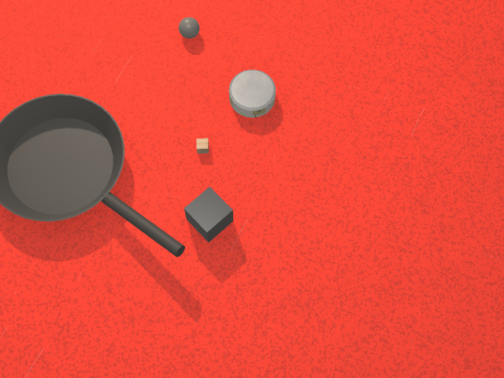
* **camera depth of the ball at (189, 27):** 1.27 metres
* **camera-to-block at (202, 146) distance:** 1.20 metres
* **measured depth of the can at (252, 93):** 1.22 metres
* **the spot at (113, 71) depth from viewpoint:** 1.27 metres
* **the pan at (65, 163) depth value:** 1.20 metres
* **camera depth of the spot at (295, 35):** 1.31 metres
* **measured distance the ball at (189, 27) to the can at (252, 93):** 0.18 metres
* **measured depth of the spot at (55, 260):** 1.14 metres
